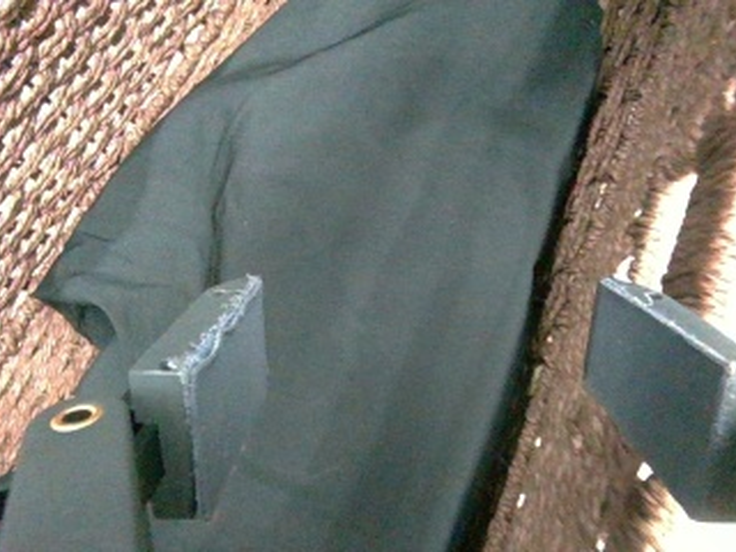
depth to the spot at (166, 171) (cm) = 24.1
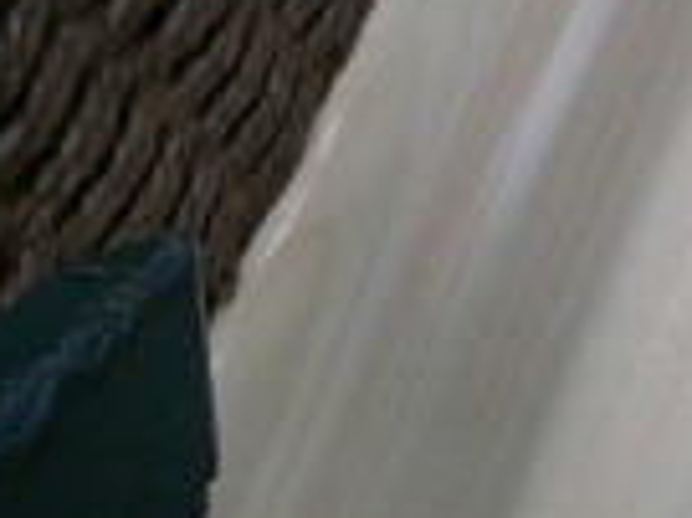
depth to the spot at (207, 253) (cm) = 20.6
